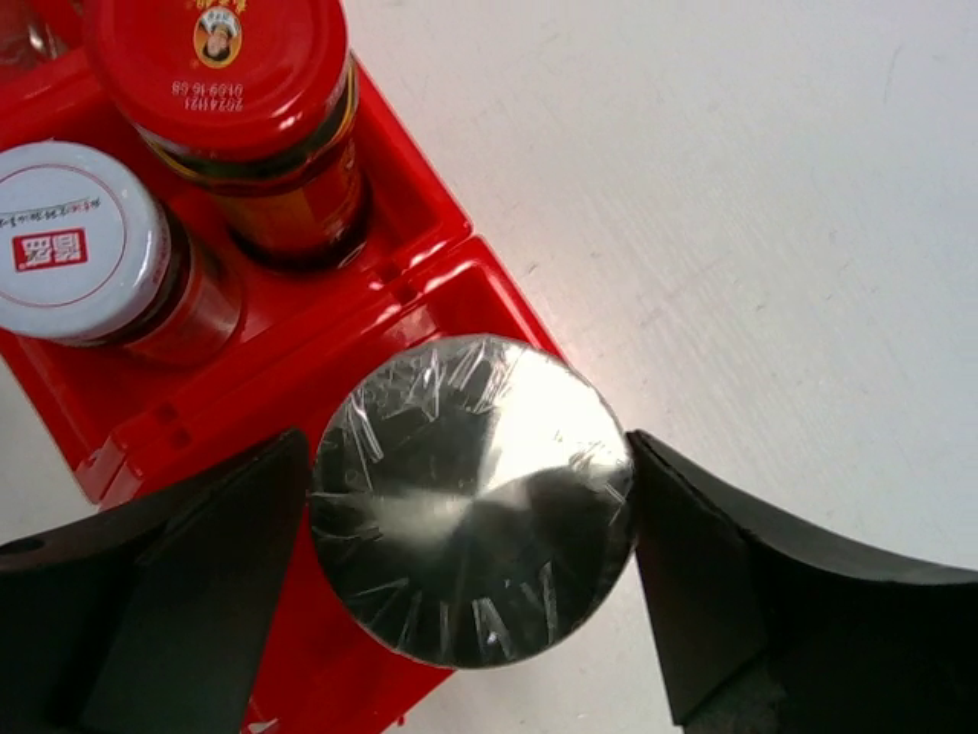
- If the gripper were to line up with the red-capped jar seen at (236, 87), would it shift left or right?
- Left
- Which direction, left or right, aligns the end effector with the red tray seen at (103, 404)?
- Left
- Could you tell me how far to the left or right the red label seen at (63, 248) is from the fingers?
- 12.3 centimetres left
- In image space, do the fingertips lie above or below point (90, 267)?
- Below
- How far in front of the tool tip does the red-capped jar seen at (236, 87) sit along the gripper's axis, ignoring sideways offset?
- 6.9 centimetres
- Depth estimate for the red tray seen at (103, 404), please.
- 23.6 centimetres
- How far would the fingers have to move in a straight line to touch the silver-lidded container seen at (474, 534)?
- 3.3 centimetres
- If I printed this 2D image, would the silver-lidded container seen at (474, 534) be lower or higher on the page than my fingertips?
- Lower
